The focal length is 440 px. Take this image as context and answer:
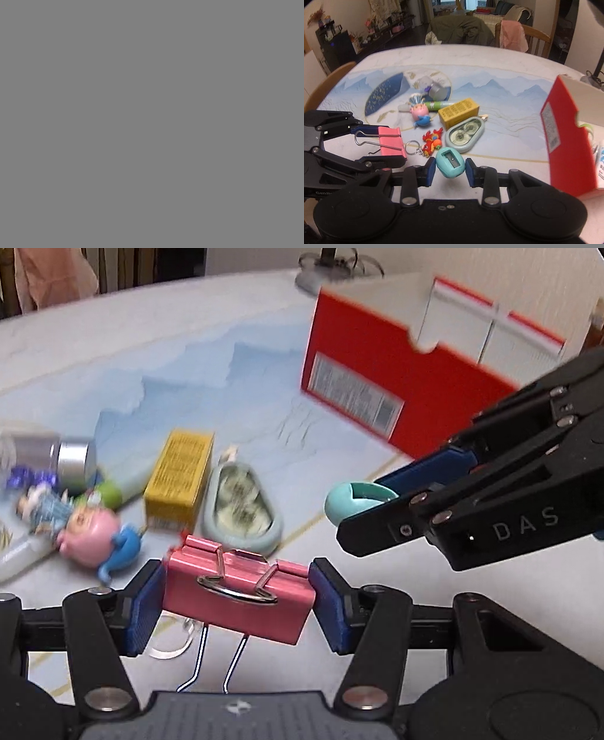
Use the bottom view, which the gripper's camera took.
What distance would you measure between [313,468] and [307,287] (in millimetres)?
465

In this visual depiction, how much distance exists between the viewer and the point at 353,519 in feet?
0.586

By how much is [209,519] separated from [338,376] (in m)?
0.203

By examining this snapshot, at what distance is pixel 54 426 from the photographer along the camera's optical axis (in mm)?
322

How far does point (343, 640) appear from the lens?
0.107 meters

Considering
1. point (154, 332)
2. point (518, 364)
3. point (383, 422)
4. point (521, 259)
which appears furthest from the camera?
point (521, 259)

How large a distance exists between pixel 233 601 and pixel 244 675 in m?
0.101

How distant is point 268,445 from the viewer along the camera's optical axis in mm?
360

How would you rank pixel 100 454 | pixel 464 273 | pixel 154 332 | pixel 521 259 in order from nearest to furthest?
pixel 100 454 → pixel 154 332 → pixel 521 259 → pixel 464 273

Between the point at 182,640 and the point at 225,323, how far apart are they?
16.90 inches

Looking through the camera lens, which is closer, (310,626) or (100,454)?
(310,626)

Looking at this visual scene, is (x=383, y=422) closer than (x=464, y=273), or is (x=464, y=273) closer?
(x=383, y=422)

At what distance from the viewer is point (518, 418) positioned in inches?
7.11

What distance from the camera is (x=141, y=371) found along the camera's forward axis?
410mm

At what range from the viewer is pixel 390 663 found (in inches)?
2.93

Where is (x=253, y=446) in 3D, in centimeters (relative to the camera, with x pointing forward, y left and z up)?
(35.6, 3.9, 3.8)

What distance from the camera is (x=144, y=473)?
0.944ft

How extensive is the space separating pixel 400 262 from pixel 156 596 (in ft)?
3.054

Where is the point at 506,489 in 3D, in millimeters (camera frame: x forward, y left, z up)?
(125, -64, 1)

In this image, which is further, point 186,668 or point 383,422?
point 383,422

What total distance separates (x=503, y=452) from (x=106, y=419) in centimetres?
30.4

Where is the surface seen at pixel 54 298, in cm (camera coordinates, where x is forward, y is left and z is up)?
(90.7, 61.8, 49.6)

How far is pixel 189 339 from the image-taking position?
1.570 feet
